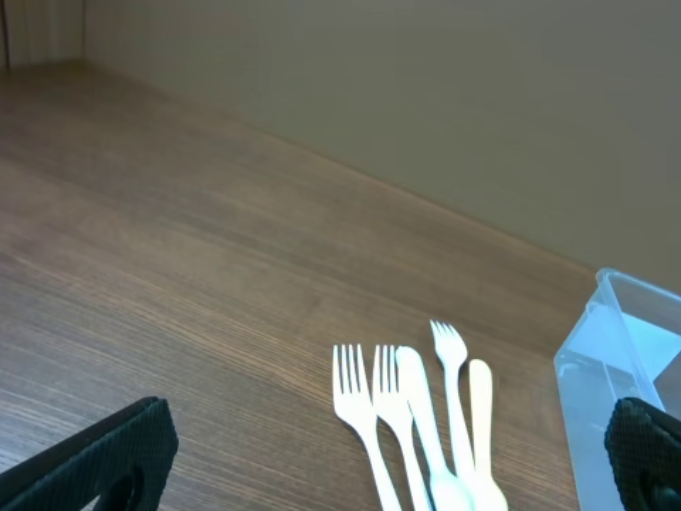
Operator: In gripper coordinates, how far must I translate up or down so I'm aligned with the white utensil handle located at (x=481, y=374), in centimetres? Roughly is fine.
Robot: down by 17
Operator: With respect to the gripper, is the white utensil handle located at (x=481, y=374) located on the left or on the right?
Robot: right
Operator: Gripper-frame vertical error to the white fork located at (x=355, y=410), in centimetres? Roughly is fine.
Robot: down by 15
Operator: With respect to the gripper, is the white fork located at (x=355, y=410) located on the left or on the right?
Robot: left
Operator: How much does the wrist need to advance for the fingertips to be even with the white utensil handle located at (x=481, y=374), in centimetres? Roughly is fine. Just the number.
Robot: 22
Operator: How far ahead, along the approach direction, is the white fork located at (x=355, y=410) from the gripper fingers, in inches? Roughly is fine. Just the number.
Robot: 6
